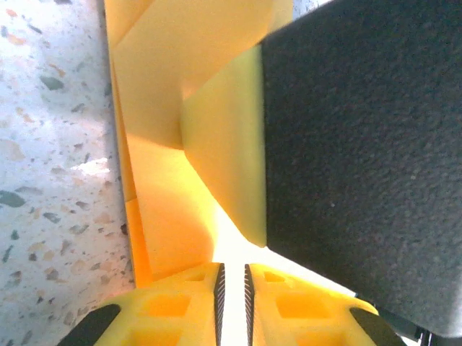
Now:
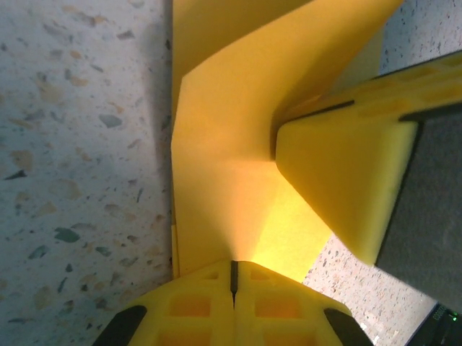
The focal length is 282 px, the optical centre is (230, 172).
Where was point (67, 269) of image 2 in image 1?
[13, 237]
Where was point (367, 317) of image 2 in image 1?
hidden
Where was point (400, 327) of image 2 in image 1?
hidden
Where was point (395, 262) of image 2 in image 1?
moved
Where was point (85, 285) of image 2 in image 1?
[34, 254]
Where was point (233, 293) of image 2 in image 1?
on the gripper
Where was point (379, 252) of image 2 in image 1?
moved
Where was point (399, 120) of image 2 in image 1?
moved
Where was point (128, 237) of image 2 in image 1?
[76, 203]
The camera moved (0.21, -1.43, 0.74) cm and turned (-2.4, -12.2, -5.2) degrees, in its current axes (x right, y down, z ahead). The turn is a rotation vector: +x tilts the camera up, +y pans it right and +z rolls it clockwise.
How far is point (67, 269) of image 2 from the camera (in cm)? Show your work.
In image 1: (13, 237)
Lens distortion: small
With the camera's turn undone = (13, 237) rotated by (2.4, 12.2, 5.2) degrees = (94, 203)
Shift in y = 203 − 269 = -66 px
Pixels from centre = 203 − 172 = 31 px
Depth = (focal length × move down − pixels from centre × move ahead) ÷ shift = (282 × (-1.43) − 31 × 0.74) ÷ (-66) = (-403.26 − 22.94) ÷ (-66) = -426.2 ÷ (-66) = 6.5 cm
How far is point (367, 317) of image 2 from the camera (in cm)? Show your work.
In image 1: hidden, so can't triangulate
Depth ≈ 19.7 cm
